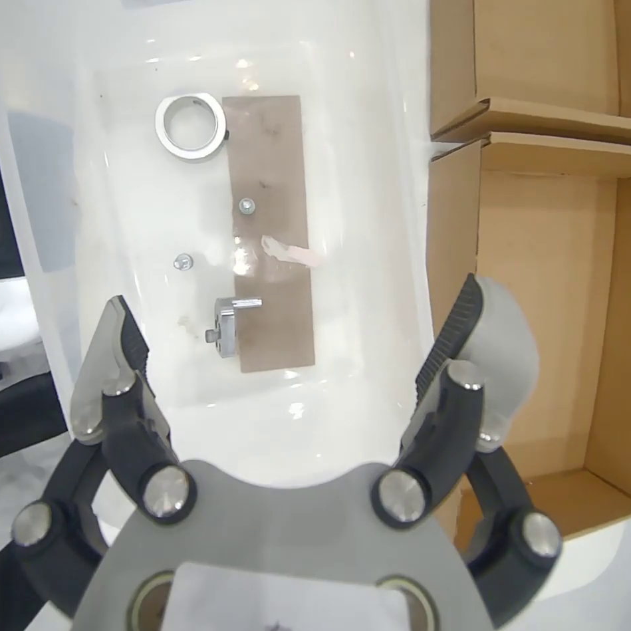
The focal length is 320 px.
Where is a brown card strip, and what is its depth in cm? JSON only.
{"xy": [270, 155], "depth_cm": 24.7}
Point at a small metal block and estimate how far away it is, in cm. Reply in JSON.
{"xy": [226, 336], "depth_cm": 25.2}
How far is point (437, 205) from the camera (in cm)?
25.0
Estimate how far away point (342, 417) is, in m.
0.282
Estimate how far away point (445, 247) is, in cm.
23.9
